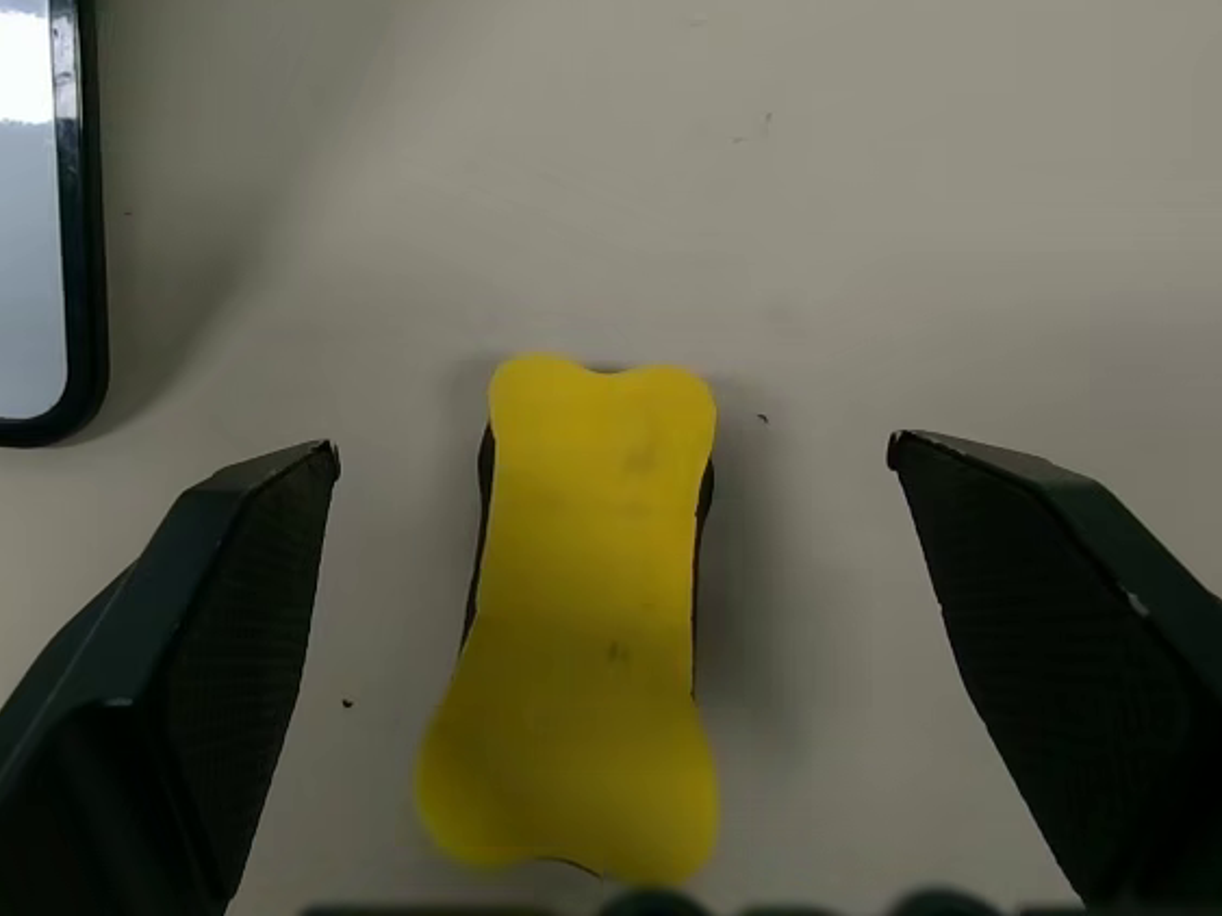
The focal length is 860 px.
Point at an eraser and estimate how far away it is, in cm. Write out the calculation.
Location: (593, 602)
Opposite edges: (560, 859), (609, 371)
Span in pixels = sqrt((609 - 560)**2 + (859 - 371)**2) = 490 px
Physical span ~ 6.6 cm
Depth = focal length * physical span / span in pixels = 860 * 6.6 / 490 = 11.6 cm
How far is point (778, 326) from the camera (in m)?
0.15
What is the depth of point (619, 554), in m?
0.12
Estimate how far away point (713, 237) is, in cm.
15.8
